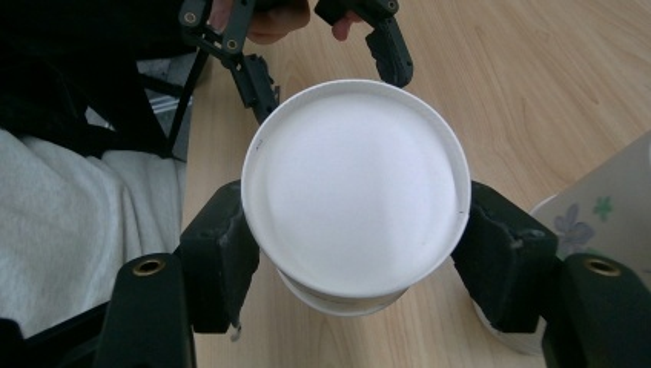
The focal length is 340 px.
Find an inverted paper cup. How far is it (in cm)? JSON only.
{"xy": [355, 189], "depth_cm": 8.4}
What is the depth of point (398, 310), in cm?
25.0
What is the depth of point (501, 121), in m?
0.32
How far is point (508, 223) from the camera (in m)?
0.07
